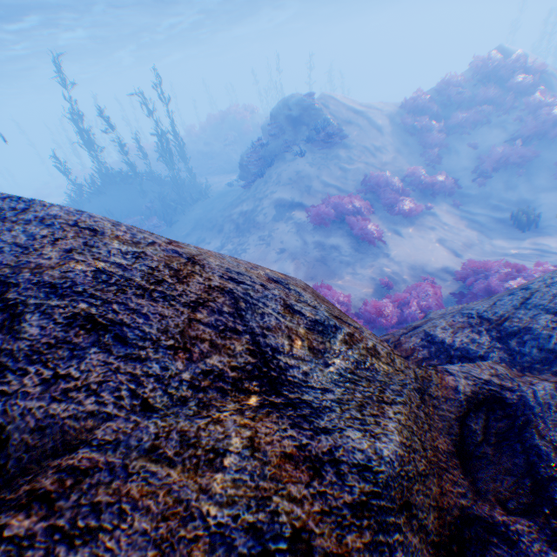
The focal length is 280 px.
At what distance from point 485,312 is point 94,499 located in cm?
384

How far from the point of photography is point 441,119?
14547 millimetres

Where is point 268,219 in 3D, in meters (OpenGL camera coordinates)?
(-0.44, 2.59, -12.30)

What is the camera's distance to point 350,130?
1402cm

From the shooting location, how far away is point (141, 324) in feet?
3.90

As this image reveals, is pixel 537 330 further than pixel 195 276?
Yes

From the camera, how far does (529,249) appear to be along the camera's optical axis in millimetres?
9719

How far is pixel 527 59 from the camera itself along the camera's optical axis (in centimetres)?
1370

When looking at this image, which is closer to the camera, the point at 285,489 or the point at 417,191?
the point at 285,489

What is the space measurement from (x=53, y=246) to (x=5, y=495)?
96 cm

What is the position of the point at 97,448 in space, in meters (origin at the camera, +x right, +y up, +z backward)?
(-0.57, -0.54, -0.88)

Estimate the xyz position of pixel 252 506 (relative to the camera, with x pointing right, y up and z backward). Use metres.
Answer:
(-0.08, -0.72, -0.88)

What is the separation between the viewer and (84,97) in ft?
241

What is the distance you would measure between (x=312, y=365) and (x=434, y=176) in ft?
44.4

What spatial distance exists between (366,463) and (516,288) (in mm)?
3823

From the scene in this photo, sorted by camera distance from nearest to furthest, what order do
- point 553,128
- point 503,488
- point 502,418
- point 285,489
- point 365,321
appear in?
1. point 285,489
2. point 503,488
3. point 502,418
4. point 365,321
5. point 553,128

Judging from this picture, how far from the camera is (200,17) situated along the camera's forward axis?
29578mm

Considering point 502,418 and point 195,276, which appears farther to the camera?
point 502,418

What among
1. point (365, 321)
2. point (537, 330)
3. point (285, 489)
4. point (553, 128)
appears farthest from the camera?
point (553, 128)

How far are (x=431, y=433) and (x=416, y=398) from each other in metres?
0.19

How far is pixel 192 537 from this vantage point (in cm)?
81

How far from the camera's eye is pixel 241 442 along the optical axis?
38.4 inches

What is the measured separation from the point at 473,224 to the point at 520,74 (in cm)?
861
